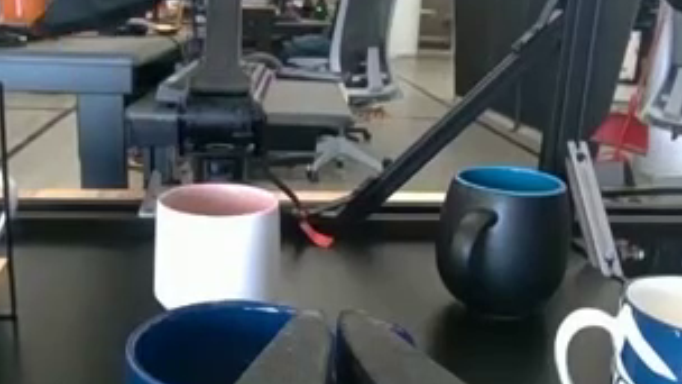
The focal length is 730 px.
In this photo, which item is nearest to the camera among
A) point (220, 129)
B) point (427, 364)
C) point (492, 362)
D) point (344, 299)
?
point (427, 364)

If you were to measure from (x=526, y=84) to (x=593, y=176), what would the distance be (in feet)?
0.480

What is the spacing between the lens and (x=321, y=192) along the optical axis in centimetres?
85.2

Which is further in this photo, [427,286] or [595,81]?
[595,81]

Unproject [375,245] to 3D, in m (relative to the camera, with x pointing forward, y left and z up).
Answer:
(0.746, -0.033, -0.055)

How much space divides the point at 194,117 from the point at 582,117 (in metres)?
0.381

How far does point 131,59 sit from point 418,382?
107.7cm

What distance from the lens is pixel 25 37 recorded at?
1.177m

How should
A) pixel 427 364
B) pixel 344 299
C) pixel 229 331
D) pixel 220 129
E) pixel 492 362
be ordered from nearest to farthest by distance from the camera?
pixel 427 364
pixel 229 331
pixel 492 362
pixel 344 299
pixel 220 129

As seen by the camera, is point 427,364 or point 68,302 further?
point 68,302

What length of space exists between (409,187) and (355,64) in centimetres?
283.3

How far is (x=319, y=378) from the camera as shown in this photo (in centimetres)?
7.9

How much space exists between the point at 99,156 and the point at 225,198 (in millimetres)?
624

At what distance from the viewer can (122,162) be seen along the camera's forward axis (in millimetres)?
1101

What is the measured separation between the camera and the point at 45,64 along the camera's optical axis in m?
1.047

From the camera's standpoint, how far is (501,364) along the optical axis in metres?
0.529

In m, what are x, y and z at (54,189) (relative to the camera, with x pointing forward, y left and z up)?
(0.830, 0.339, 0.003)

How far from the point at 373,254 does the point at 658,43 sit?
3421 millimetres

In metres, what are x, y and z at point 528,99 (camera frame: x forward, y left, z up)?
(0.849, -0.208, 0.103)

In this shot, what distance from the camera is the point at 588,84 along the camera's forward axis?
742 millimetres

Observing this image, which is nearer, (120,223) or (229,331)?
(229,331)

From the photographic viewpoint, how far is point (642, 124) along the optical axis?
372.7 centimetres

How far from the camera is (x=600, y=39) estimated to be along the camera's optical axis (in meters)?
0.737
